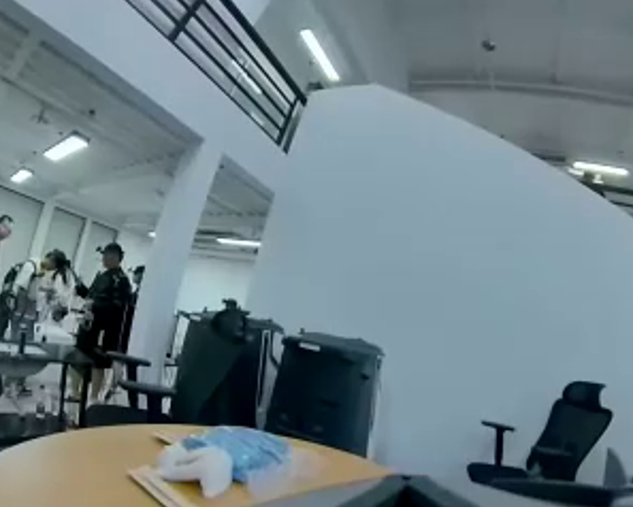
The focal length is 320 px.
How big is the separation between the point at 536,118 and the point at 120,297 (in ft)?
22.546

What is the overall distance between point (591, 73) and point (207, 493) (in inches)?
255.37

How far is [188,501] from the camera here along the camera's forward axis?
0.468 meters

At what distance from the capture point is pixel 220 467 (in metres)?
0.558

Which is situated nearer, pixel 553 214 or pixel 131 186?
pixel 553 214

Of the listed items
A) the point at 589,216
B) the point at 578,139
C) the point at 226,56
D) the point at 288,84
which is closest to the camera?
the point at 589,216

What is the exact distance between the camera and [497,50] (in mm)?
4273

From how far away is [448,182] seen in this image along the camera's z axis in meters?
2.492

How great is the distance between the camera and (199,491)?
1.688 ft

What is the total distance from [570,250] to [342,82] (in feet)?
15.190

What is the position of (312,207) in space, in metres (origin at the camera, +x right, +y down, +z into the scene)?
(-0.044, -0.418, 3.028)

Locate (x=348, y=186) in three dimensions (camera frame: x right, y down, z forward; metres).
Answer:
(0.270, -0.603, 2.917)

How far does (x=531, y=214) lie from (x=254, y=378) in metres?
2.381

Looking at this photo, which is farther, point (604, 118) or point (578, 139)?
point (578, 139)

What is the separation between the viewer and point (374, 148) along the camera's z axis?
294.0 centimetres

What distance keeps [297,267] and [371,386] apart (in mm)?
1375

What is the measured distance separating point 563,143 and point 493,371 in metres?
5.894

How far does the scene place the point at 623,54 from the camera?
123.43 inches

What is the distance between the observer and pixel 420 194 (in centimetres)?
256.2

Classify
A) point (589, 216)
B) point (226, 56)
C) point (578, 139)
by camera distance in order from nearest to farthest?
point (589, 216)
point (226, 56)
point (578, 139)

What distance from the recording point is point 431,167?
2.607m

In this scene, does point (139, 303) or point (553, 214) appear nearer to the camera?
point (553, 214)

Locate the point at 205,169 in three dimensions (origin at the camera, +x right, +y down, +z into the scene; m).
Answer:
(-0.881, -0.669, 2.643)
